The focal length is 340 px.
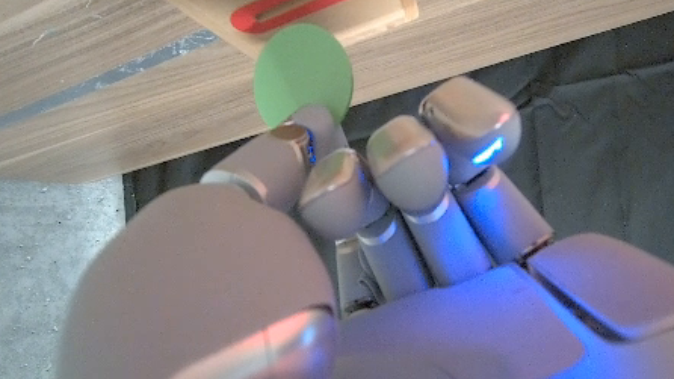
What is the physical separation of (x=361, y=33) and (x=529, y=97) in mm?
398

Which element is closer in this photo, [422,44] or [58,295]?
[422,44]

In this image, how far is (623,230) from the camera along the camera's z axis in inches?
17.23

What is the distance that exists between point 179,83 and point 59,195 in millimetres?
489

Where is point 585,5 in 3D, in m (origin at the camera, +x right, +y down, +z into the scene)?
(0.278, -0.188, 0.362)

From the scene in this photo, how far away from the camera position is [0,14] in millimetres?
268

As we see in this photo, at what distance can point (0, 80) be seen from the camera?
1.130 feet

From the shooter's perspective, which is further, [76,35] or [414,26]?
[414,26]

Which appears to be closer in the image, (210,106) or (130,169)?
(210,106)

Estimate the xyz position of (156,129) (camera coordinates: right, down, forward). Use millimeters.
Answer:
(-252, -77, 510)

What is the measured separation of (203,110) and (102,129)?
135 millimetres

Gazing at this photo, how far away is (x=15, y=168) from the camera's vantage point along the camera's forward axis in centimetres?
57.8

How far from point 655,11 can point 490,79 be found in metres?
0.20

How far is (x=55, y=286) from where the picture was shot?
660 millimetres

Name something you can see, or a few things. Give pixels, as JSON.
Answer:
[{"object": "green coin", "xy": [302, 74]}]

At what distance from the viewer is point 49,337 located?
0.63 metres

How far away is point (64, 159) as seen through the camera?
1.875 feet

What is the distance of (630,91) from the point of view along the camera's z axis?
436 millimetres
